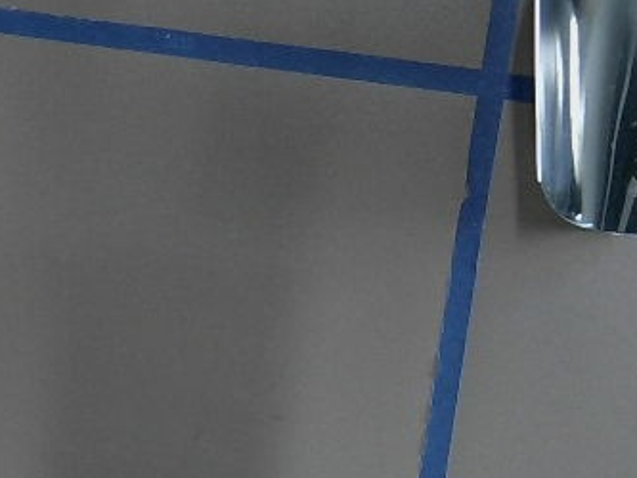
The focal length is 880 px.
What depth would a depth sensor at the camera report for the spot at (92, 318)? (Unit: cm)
34.3

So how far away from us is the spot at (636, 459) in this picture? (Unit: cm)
33.1

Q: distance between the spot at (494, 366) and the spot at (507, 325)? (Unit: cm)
1.6

